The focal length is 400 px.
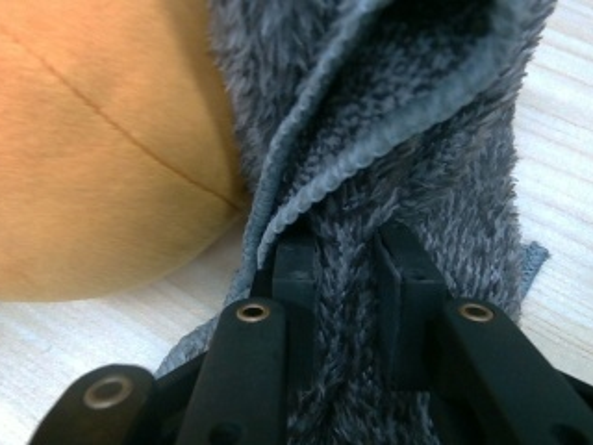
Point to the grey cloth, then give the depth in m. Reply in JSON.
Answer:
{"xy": [432, 139], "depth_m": 0.088}

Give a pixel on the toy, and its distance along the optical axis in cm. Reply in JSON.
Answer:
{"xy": [54, 139], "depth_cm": 8.3}

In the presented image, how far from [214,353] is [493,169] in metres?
0.083

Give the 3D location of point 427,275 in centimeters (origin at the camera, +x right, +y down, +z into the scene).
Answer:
(2.4, 1.0, 7.3)

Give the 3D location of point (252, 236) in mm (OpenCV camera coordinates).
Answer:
(-10, 3, 92)

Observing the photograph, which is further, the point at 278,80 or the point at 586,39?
the point at 586,39

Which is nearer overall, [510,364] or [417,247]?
[510,364]

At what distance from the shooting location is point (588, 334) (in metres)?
0.122

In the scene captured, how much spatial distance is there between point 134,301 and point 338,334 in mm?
74

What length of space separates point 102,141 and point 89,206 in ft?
0.051

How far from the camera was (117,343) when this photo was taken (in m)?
0.125

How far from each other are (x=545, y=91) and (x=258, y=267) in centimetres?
13.0

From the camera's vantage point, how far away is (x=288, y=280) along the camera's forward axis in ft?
0.238

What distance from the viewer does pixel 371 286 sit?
8.8 cm

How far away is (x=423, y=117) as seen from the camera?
0.074 metres

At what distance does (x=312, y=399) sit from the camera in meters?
0.084

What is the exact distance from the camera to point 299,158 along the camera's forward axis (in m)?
0.085

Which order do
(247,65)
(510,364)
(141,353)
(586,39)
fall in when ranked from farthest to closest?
(586,39)
(141,353)
(247,65)
(510,364)

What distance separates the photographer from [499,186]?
102 mm
